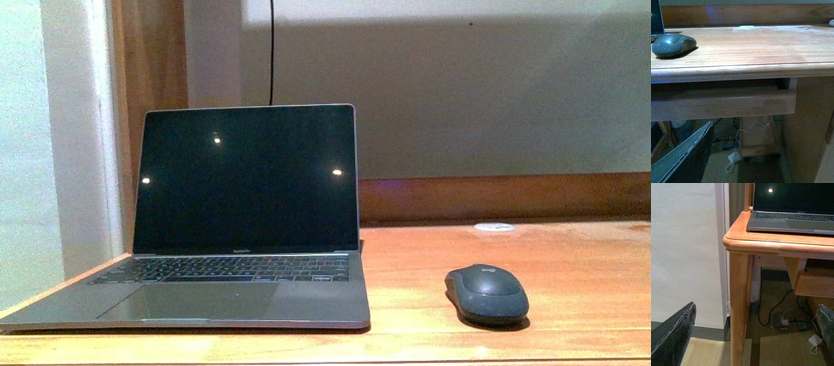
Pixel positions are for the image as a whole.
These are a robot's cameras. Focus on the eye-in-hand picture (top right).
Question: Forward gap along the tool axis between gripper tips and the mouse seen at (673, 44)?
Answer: Approximately 8.1 inches

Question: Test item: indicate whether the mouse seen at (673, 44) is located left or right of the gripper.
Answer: Left

